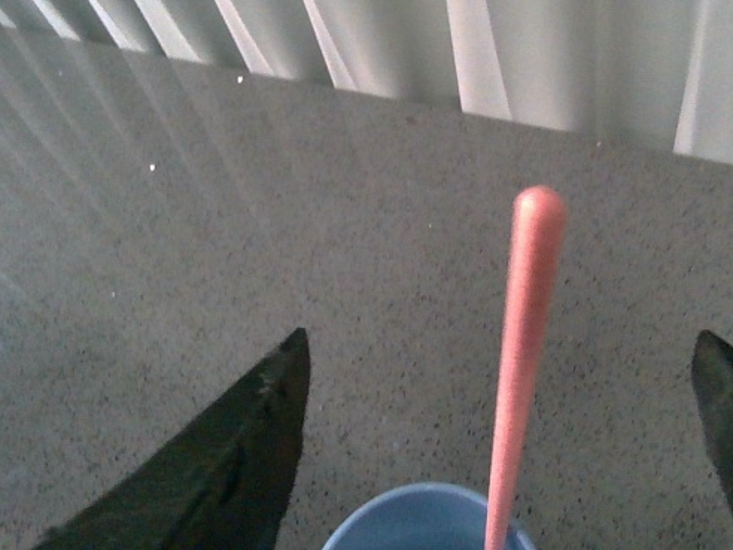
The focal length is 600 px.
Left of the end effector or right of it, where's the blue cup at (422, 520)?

Left

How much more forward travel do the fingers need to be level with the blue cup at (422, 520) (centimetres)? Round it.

5 centimetres

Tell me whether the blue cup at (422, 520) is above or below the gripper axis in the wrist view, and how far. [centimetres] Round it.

Down: 13 centimetres

